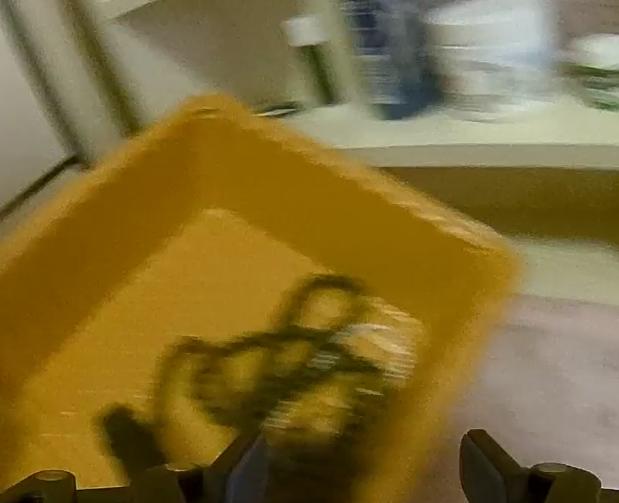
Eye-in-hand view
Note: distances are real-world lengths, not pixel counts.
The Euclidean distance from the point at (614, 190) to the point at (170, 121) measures 27.6cm.
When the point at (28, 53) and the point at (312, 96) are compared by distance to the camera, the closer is the point at (312, 96).
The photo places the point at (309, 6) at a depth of 39.1cm.
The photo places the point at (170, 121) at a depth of 31.8cm.
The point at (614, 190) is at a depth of 34.0cm.
